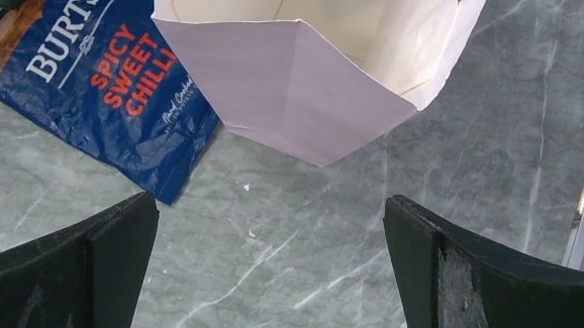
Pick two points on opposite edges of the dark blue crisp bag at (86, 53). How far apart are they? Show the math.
Physical size ≈ 16.9 cm
Opposite edges: (16, 10), (212, 131)
Size in the image = √((212 - 16)² + (131 - 10)²) = 230 px
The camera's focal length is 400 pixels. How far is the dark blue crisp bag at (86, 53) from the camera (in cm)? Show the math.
Depth = focal length · physical size / size in the image = 400 · 16.9 / 230 = 29.4 cm
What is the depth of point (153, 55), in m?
0.296
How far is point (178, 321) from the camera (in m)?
0.295
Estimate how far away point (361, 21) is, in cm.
32.2
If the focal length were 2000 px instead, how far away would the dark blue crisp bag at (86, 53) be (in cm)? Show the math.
Depth = focal length · physical size / size in the image = 2000 · 16.9 / 230 = 147.0 cm
